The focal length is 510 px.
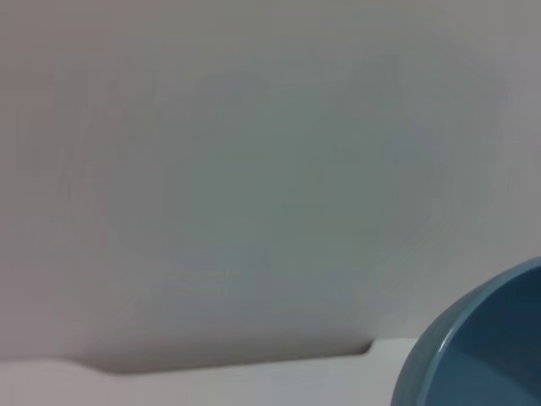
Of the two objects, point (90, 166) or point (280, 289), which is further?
point (280, 289)

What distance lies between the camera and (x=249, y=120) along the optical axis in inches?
15.34

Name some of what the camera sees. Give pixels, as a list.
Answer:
- glossy light-blue round bowl (485, 347)

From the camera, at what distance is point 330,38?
0.389 m

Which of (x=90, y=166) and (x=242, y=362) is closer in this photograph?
(x=90, y=166)

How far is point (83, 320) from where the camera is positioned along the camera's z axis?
0.406 m

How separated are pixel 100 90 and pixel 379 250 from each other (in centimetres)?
32.5

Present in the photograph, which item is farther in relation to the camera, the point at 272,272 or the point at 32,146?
the point at 272,272

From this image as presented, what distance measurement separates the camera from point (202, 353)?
493mm

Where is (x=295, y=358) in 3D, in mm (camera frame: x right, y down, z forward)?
(34, 168, 568)

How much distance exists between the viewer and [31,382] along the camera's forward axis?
0.384 metres

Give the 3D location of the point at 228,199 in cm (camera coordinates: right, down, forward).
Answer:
(-2.9, -0.5, 41.1)

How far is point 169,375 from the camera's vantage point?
0.448 metres

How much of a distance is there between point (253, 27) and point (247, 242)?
17.5cm

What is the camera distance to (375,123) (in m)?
0.447

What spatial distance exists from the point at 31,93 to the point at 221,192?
0.491 feet

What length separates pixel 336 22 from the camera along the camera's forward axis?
385 mm

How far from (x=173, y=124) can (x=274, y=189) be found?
105 mm
